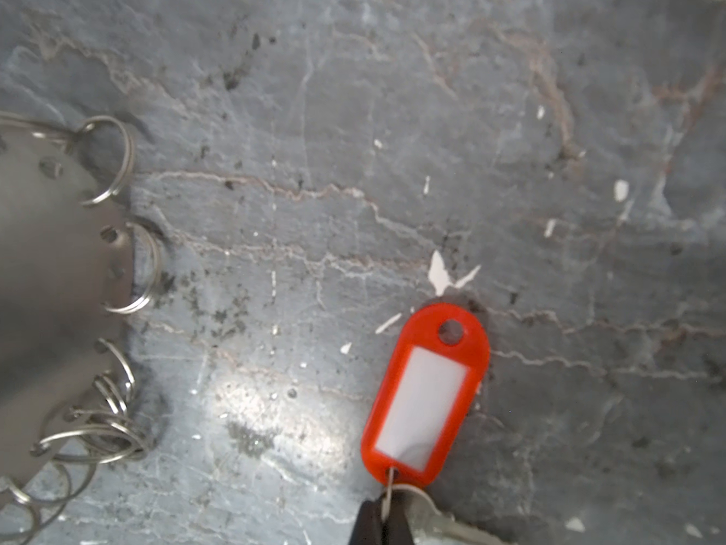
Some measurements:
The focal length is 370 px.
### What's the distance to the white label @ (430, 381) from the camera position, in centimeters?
Approximately 9.0 cm

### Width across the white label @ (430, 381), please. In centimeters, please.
Approximately 1.4 cm

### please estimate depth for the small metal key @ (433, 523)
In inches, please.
Approximately 3.9 in

